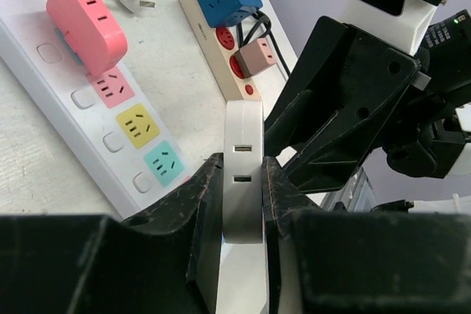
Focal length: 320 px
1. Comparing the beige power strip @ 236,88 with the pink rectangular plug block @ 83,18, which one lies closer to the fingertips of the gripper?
the pink rectangular plug block
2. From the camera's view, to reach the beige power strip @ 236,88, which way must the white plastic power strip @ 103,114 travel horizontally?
right
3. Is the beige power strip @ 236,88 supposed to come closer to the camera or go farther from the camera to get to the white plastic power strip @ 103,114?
closer
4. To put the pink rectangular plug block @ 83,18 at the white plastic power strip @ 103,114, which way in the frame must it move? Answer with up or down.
down
